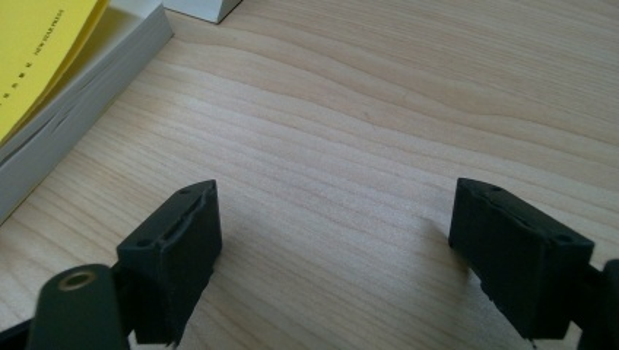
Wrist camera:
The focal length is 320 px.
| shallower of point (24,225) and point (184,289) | point (184,289) |
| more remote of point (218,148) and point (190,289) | point (218,148) |
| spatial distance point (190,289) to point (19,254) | 7 cm |
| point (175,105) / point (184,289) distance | 9 cm |
